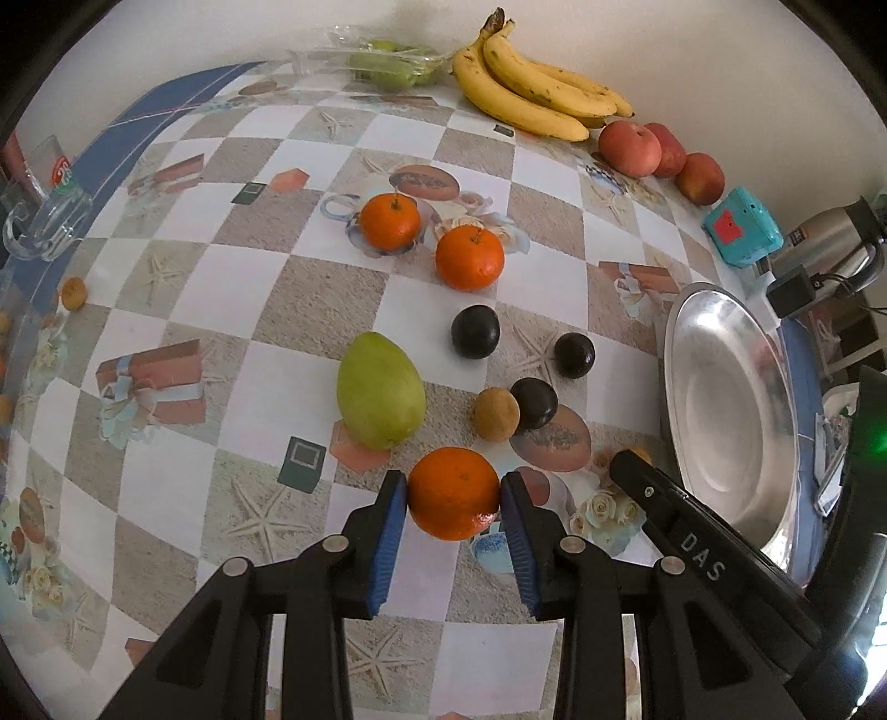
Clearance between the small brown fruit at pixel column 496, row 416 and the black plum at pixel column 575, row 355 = 0.044 m
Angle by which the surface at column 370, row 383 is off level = 11 degrees
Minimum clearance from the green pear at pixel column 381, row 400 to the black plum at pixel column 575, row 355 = 0.086 m
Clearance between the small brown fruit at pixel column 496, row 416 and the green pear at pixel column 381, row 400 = 0.028 m
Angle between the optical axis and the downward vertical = 24 degrees
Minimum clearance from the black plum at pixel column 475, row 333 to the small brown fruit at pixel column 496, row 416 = 0.020 m
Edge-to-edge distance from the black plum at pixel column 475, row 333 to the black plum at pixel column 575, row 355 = 0.041 m
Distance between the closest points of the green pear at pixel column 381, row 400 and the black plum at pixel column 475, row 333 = 0.035 m
